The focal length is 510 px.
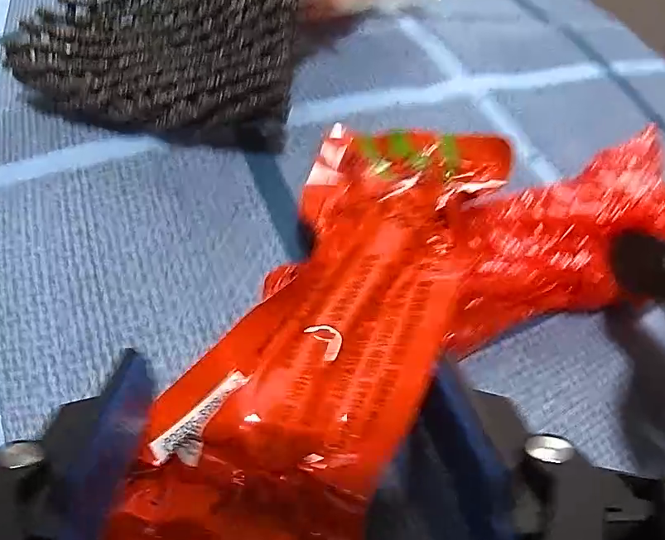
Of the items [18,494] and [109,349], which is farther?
[109,349]

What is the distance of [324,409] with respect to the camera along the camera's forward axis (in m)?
0.099

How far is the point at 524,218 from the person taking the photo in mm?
142

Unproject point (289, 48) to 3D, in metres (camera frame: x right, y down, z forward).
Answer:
(-0.014, -0.078, 0.168)

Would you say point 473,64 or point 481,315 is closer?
point 481,315

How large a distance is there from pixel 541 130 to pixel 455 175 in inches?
3.88

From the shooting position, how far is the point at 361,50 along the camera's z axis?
0.741 ft

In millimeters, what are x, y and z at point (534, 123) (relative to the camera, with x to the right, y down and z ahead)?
(92, -63, 211)

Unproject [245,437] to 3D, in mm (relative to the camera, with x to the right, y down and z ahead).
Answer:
(-16, 33, 95)

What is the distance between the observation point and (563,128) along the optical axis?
21.2cm

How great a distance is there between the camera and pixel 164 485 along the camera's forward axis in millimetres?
95

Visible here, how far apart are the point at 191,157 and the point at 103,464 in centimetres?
12.0

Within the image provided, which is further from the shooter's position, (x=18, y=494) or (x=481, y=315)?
(x=481, y=315)

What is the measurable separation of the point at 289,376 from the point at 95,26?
15.2 centimetres

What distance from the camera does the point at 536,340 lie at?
0.151m

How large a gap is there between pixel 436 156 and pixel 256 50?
0.075 m

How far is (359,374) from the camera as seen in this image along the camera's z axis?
10.4cm

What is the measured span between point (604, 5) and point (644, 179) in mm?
1252

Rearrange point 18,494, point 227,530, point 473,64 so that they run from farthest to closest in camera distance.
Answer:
1. point 473,64
2. point 227,530
3. point 18,494

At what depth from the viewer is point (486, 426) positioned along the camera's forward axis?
8.9cm

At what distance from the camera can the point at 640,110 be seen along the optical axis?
232 millimetres

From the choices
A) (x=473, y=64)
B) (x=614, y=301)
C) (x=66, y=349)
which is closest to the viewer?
(x=66, y=349)

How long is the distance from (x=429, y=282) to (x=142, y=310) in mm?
80
